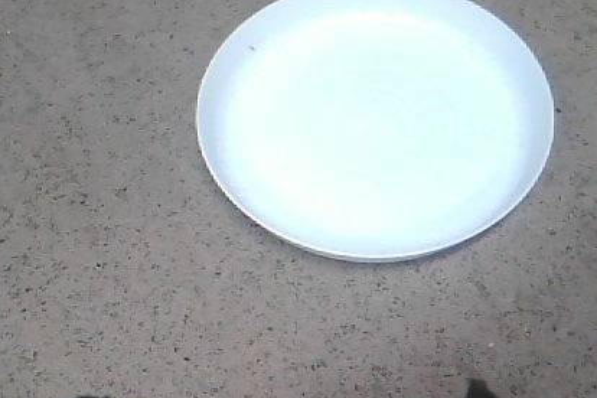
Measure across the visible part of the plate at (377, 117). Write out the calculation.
Physical size ≈ 18.3 cm
Opposite edges: (196, 121), (553, 121)
Apparent size = 553 - 196 = 357 px
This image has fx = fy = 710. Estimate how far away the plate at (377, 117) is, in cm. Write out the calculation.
Depth = focal length × physical size / apparent size = 710 × 18.3 / 357 = 36.4 cm
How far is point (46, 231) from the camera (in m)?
0.36
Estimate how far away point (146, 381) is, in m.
0.32
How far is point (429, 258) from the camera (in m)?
0.35
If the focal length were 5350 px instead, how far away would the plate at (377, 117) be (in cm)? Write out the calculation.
Depth = focal length × physical size / apparent size = 5350 × 18.3 / 357 = 274.2 cm
